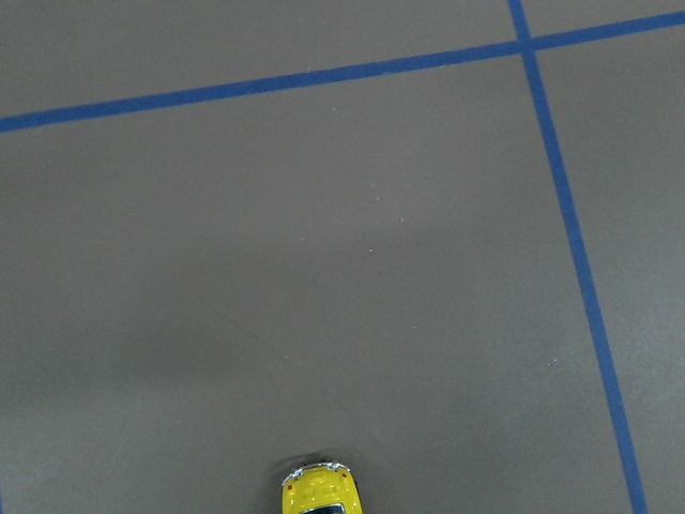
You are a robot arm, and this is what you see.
I want to know how far the spot at (652,69) is from the camera. Roughly is fine.
Approx. 352 millimetres.
Depth to the spot at (581,287), please. Roughly is fine.
Approx. 335 millimetres.
depth of the spot at (448,231)
Roughly is fine.
Approx. 333 millimetres.
What's the camera depth reading for the spot at (518,381)? Roughly is fine.
Approx. 326 millimetres.
What depth does the camera see the spot at (435,494) at? Roughly is fine.
Approx. 316 millimetres.
the depth at the spot at (476,313)? Roughly is fine.
Approx. 329 millimetres.
is the spot at (351,211) closer than 100 millimetres to the camera
No.
